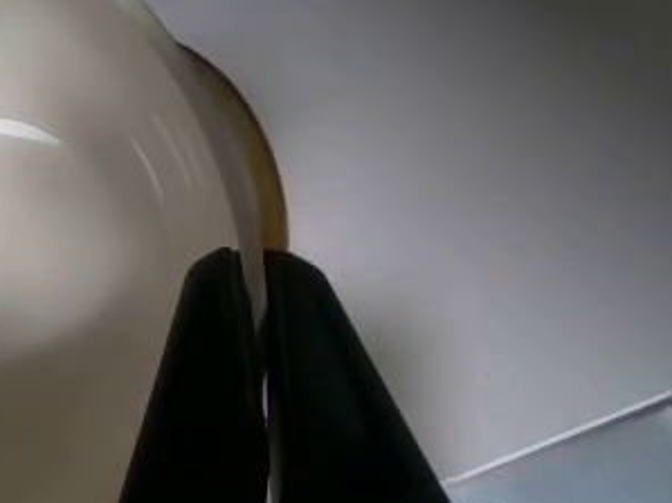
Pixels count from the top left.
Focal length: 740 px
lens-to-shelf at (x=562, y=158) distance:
7.4 inches.
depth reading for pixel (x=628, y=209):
7.2 inches.
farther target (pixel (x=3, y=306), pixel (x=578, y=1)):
Pixel (x=578, y=1).
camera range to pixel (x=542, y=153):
7.5 inches.
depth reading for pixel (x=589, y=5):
7.7 inches.
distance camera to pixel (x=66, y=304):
6.4 inches.
